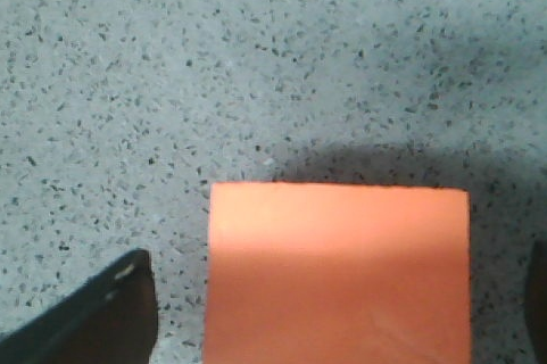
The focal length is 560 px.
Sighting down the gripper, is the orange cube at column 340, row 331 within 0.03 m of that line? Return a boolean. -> true
